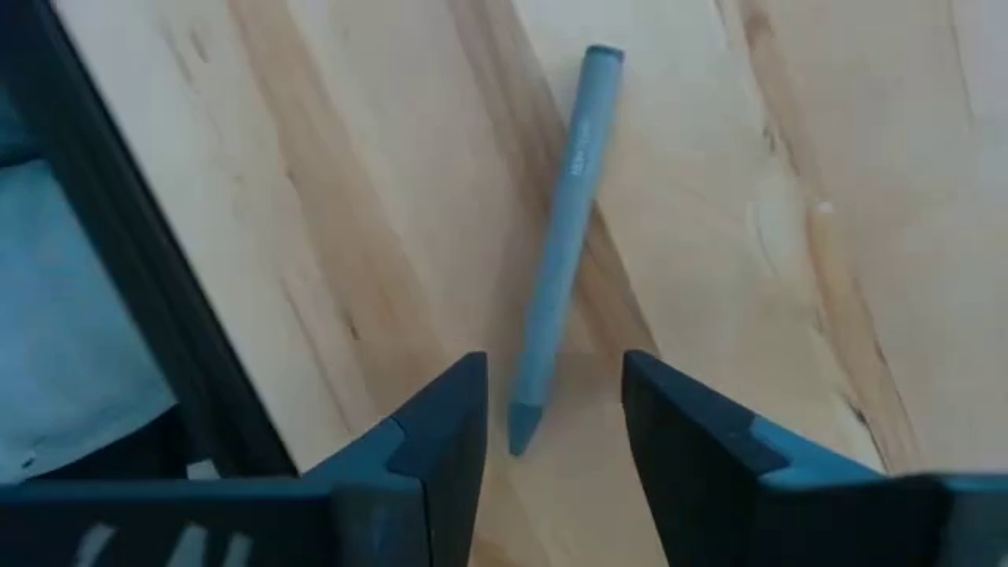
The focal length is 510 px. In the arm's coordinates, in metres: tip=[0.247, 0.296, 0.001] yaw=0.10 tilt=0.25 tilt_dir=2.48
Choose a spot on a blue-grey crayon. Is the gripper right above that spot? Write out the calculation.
Blue-grey crayon: pixel (559, 243)
Where the gripper would land: (562, 369)
Offset right in the picture ≈ -0.001 m
Offset up in the picture ≈ 0.027 m
Picture right, in the arm's axes = (cos(yaw), sin(yaw)) = (cos(0.10), sin(0.10)) = (0.995, 0.100)
Picture up, in the arm's axes = (-sin(yaw), cos(yaw)) = (-0.100, 0.995)
Move = offset right * picture right + offset up * picture up = -0.001 * (0.995, 0.100) + 0.027 * (-0.100, 0.995) = (-0.004, 0.027) m
Target = tip + move = (0.247, 0.296) + (-0.004, 0.027) = (0.243, 0.323) m
Length of the move = sqrt((-0.004)^2 + 0.027^2) = 0.027 m
Lined up (within 0.02 m)? 0.027 >= 0.02, so no
